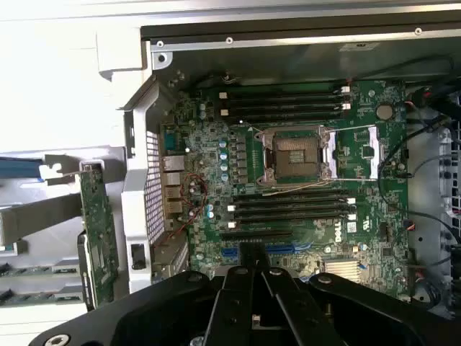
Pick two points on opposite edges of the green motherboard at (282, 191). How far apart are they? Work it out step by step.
True size ≈ 29.1 cm
Endpoints: (175, 194), (406, 189)
Apparent size = √((406 - 175)² + (194 - 189)²) = 231 px
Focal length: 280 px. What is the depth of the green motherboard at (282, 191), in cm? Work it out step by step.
Distance = focal length · true size / apparent size = 280 · 29.1 / 231 = 35.3 cm
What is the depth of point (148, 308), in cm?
8.6
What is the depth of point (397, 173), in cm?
35.4
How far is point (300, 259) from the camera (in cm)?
36.3
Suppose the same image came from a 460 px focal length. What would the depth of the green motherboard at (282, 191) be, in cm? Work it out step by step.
Distance = focal length · true size / apparent size = 460 · 29.1 / 231 = 57.9 cm
